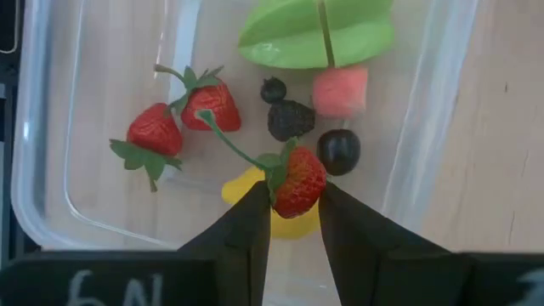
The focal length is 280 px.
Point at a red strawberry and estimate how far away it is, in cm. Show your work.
Pixel: (148, 151)
Endpoints: (128, 169), (177, 127)
Apparent size = sqrt((177 - 128)^2 + (169 - 127)^2) = 65 px
Real size: about 3.7 cm
Depth = focal length * real size / apparent size = 280 * 3.7 / 65 = 15.9 cm
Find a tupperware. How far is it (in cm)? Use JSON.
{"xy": [87, 207], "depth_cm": 19.7}
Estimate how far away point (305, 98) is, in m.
0.160
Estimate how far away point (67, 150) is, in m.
0.197
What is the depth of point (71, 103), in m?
0.194
